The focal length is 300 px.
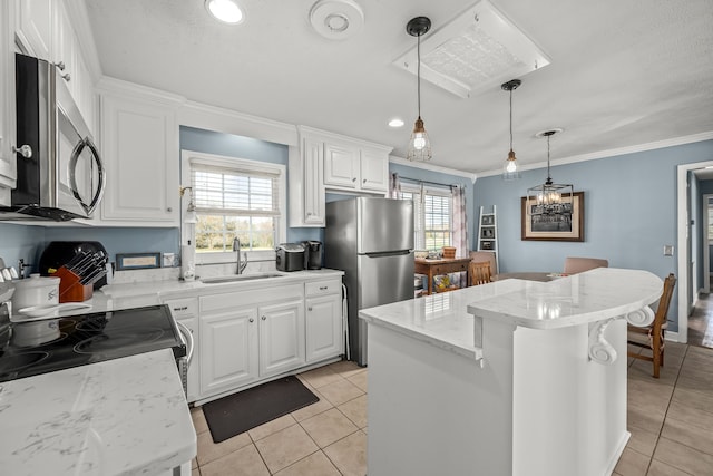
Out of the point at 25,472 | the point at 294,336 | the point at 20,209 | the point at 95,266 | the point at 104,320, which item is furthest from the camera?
the point at 294,336

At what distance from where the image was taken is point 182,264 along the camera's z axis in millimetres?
2578

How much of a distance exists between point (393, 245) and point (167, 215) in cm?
208

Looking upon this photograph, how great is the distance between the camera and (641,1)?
147 cm

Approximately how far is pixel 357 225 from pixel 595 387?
2.12 m

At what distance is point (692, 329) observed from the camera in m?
3.98

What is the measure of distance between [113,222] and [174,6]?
1488 millimetres

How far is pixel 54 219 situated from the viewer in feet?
3.84

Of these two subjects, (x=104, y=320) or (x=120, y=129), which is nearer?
(x=104, y=320)

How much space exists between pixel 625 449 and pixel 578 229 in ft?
10.4

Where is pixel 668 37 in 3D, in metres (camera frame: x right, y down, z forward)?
(1.78, -1.14, 1.73)

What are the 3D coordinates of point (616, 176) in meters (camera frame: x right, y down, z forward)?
(3.42, -0.81, 4.01)

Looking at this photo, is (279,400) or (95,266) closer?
(95,266)

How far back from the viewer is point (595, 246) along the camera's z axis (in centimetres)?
417

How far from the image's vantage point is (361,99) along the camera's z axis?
2520mm

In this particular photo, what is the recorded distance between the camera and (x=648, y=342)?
2922mm

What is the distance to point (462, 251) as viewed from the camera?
5.15 metres

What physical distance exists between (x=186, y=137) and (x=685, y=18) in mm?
3398

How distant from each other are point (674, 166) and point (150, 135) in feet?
17.9

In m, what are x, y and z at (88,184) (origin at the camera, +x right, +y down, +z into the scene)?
(-1.05, -0.21, 1.20)

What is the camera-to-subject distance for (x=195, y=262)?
2.71 meters

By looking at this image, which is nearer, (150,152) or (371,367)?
(371,367)

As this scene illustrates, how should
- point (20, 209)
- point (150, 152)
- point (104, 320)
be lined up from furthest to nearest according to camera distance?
point (150, 152) → point (104, 320) → point (20, 209)
